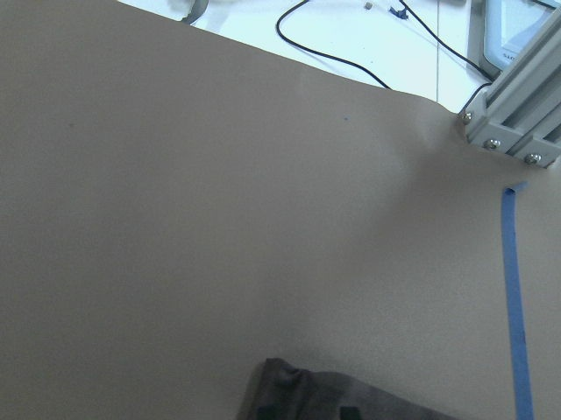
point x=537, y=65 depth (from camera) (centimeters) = 23.9
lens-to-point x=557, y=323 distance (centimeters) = 24.1
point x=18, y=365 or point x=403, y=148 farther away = point x=403, y=148
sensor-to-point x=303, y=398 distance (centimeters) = 18.8
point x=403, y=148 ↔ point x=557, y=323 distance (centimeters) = 14.3
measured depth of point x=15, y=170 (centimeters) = 21.5
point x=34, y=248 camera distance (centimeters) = 19.7
